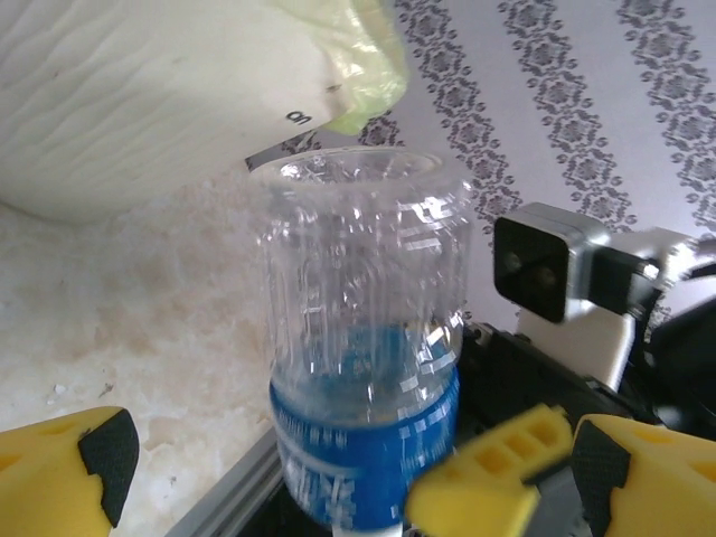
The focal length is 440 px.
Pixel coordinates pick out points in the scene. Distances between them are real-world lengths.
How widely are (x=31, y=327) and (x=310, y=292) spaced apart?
30.3 centimetres

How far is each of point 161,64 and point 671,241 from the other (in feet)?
0.871

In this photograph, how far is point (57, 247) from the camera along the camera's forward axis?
1.181 ft

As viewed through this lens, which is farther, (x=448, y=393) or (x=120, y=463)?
(x=448, y=393)

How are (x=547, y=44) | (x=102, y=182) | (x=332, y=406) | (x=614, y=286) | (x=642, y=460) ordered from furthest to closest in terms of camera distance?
(x=547, y=44)
(x=102, y=182)
(x=614, y=286)
(x=332, y=406)
(x=642, y=460)

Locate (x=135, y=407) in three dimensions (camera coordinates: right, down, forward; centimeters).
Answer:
(-18.4, 11.6, 37.5)

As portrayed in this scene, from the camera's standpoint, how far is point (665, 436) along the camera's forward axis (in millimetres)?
79

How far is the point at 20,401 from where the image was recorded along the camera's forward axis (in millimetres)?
296

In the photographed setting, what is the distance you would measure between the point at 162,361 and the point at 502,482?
0.362 meters

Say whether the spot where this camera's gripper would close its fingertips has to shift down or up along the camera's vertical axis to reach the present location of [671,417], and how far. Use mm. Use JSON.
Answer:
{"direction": "down", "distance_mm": 38}

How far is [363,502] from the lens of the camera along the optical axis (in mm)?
136

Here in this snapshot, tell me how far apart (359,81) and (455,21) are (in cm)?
50.1

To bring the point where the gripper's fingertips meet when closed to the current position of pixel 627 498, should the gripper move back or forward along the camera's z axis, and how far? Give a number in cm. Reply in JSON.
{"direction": "back", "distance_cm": 1.7}

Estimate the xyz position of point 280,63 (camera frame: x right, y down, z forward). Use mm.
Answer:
(-40, -118, 248)

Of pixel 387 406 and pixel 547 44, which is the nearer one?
pixel 387 406

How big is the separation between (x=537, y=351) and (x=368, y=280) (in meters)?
0.123

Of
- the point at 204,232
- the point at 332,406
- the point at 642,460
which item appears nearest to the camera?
the point at 642,460

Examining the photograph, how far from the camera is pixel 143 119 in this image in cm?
27.5

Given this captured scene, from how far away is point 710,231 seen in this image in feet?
1.971

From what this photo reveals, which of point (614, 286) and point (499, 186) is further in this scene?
point (499, 186)

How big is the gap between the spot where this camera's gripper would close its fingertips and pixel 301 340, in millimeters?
38

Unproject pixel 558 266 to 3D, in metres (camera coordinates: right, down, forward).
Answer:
(0.083, -0.002, 0.174)

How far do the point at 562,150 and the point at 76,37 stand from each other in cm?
61.6

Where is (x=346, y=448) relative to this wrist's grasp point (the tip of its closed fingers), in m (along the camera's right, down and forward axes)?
(-0.002, 0.017, 0.034)

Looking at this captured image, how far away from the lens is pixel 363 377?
0.416 feet

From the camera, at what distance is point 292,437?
0.136 meters

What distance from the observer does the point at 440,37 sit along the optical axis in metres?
0.672
